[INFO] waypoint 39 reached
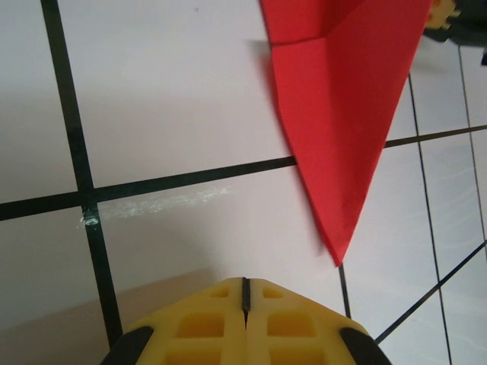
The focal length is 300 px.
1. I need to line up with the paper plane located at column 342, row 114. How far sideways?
Right: 4.5 cm.
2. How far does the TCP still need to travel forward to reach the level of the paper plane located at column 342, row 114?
7.0 cm.
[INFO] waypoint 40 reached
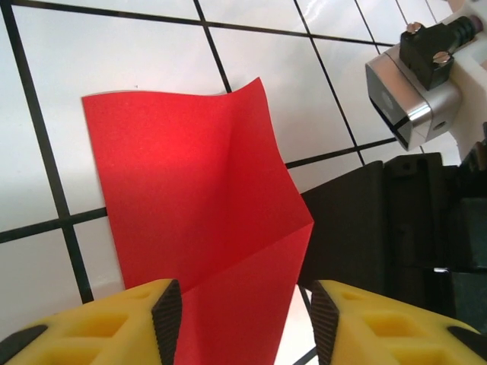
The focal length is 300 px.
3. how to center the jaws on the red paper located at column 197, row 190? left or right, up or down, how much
Left: 2.4 cm, up: 0.3 cm.
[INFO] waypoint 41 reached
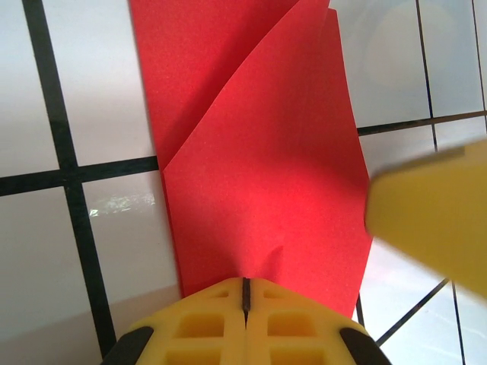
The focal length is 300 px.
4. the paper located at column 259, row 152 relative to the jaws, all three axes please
Right: 0.4 cm, up: 3.6 cm, forward: 2.8 cm.
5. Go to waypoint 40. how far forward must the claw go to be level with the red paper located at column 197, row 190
6.5 cm.
